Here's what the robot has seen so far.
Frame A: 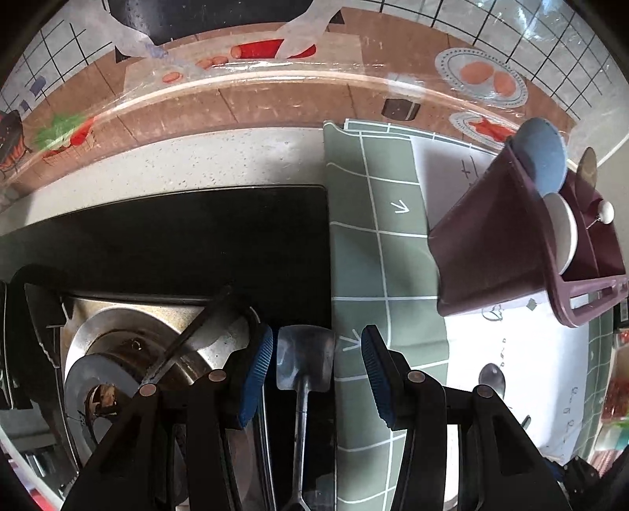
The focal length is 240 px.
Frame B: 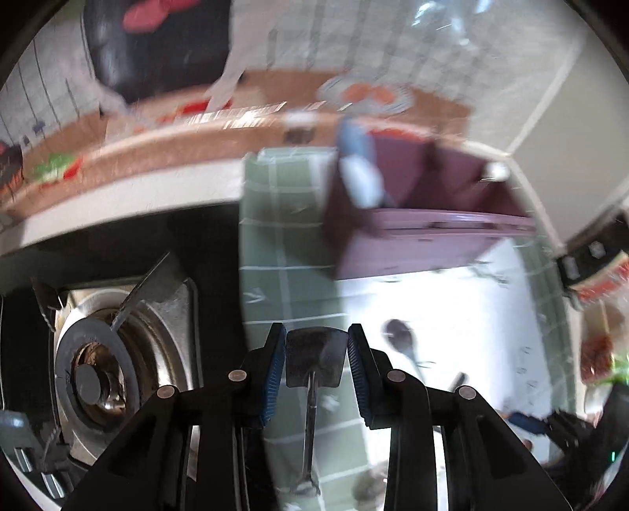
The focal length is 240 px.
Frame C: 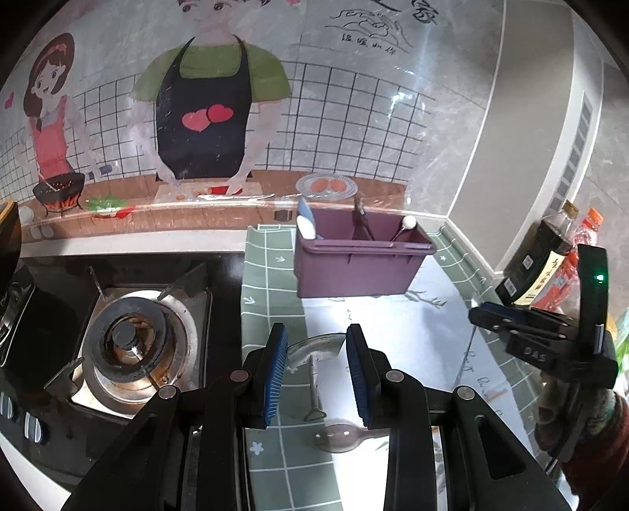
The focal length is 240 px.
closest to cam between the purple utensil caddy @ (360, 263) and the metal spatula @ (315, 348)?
the metal spatula
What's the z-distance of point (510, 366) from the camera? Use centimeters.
~28.6 centimeters
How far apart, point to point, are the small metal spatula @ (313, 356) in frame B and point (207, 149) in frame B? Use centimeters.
~25.5 centimeters
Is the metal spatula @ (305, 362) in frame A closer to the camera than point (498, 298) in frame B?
yes
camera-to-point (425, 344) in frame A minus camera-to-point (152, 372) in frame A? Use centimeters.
~6.5 centimeters
